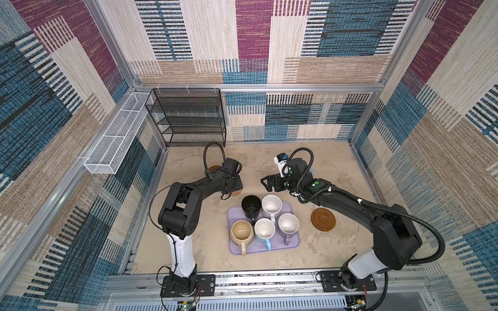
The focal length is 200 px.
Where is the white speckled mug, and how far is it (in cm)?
(271, 204), 93.9 cm
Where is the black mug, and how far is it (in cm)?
(251, 206), 93.1 cm
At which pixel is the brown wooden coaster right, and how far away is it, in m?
(324, 219), 0.902 m
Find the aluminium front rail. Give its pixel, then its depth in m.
(235, 284), 0.762 m
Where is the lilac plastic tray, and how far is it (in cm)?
(265, 227), 83.3 cm
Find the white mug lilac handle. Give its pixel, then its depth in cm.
(288, 224), 88.1 cm
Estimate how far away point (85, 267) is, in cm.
67.5
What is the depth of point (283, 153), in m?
0.782
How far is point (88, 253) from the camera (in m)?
0.688
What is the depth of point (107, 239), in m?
0.778
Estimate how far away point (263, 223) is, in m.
0.811
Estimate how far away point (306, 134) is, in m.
1.236
